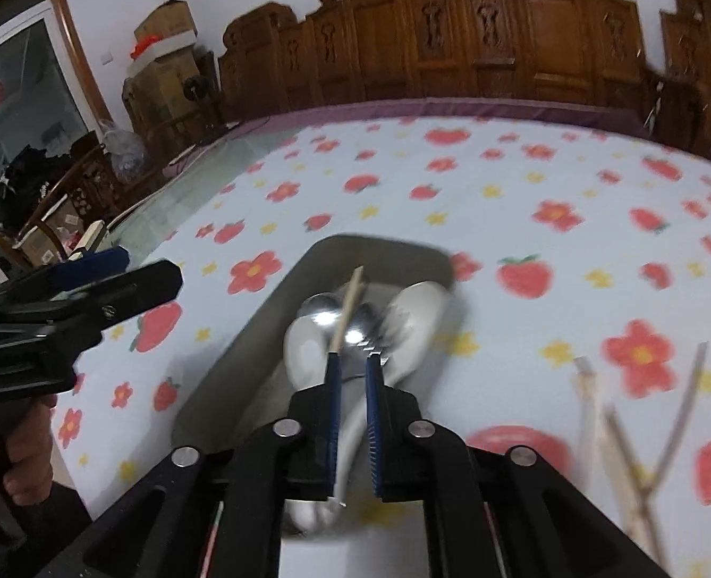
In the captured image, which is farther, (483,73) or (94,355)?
(483,73)

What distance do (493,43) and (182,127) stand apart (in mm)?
1584

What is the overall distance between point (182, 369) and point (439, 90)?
124.7 cm

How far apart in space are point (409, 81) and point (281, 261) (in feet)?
3.693

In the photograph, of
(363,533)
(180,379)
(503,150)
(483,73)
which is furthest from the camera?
(483,73)

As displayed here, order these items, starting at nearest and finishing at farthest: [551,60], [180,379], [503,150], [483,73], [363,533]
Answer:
[363,533] → [180,379] → [503,150] → [551,60] → [483,73]

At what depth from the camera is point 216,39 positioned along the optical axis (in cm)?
142.0

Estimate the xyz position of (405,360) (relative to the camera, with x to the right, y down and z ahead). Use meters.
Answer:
(0.034, 0.048, 0.217)

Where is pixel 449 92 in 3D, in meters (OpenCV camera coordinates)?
(0.358, -0.742, 1.045)

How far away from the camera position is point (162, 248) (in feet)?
1.571

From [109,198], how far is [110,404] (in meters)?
1.299

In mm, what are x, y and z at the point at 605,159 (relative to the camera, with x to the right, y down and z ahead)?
(376, -192, 356)

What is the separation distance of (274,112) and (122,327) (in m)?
1.523

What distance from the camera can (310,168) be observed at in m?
0.532

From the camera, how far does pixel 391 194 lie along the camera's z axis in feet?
1.306

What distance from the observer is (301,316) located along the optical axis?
0.254 metres

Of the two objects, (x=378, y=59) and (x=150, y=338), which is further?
(x=378, y=59)

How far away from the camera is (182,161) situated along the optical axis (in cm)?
133.5

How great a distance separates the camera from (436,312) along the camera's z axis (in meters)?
0.216

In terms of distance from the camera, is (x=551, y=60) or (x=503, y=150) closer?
(x=503, y=150)

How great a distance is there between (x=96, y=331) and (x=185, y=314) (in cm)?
26.2

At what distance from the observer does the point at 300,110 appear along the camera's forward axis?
4.675 feet

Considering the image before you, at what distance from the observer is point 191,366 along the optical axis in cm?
27.9
